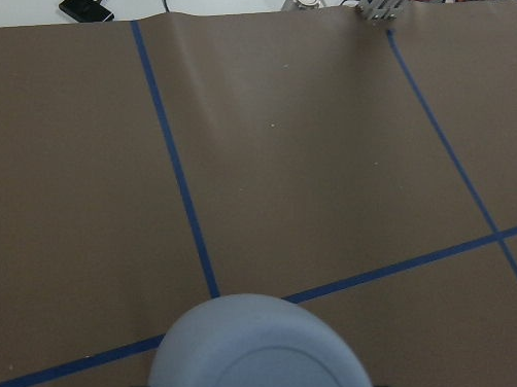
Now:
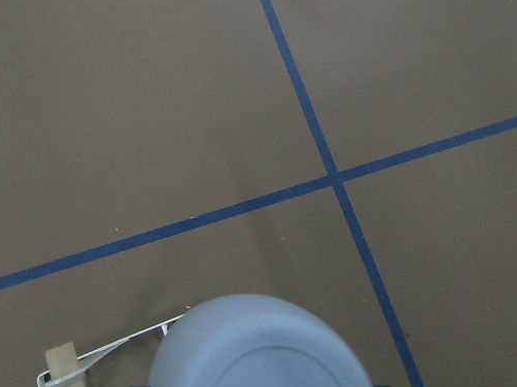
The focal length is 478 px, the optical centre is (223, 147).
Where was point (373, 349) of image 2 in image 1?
out of view
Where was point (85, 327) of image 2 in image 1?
out of view
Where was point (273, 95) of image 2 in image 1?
[173, 239]
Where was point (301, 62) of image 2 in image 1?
[200, 210]
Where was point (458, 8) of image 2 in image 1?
[330, 173]
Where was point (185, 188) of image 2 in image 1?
[84, 327]
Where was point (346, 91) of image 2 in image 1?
[237, 239]
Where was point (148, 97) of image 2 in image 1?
[58, 234]
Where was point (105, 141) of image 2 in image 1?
[10, 276]
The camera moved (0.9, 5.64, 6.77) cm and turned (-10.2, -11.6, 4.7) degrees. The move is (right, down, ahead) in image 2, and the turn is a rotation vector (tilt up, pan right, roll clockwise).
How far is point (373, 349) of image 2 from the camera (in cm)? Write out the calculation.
In image 1: out of view, so can't triangulate
Depth ≈ 40.0 cm
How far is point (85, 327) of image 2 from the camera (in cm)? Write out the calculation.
In image 1: out of view, so can't triangulate
Depth ≈ 39.7 cm
